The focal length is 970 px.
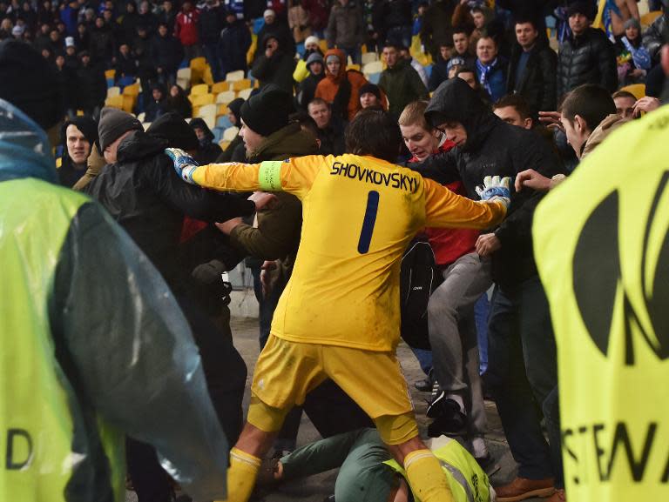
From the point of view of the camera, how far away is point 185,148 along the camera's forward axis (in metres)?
5.17

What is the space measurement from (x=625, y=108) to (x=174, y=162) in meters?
3.24

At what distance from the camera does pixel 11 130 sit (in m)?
2.09

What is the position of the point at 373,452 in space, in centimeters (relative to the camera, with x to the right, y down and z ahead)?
(17, 86, 416)

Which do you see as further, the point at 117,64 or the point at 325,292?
the point at 117,64

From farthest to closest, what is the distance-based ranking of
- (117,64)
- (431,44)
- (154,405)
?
(117,64) → (431,44) → (154,405)

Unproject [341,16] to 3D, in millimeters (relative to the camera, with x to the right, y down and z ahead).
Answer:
(116, -3700, 15320)

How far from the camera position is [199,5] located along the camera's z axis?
19.0 meters

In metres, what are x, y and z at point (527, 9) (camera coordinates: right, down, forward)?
(1.90, -2.38, 9.57)

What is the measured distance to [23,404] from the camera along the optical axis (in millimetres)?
1925

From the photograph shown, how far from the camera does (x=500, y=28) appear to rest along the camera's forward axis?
31.8 ft

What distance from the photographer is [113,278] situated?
2021 mm

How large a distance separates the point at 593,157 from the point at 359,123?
258 centimetres

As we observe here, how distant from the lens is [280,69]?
13258 mm

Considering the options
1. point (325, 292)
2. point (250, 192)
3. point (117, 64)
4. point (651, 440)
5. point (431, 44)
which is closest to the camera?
point (651, 440)

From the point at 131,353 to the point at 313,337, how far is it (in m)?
1.93

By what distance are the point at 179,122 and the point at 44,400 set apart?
334 cm

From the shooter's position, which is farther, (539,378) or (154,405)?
(539,378)

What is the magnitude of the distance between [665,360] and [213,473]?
1069 mm

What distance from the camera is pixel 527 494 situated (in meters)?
4.68

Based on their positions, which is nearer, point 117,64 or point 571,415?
point 571,415

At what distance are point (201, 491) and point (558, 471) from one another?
106 inches

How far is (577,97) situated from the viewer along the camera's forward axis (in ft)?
15.6
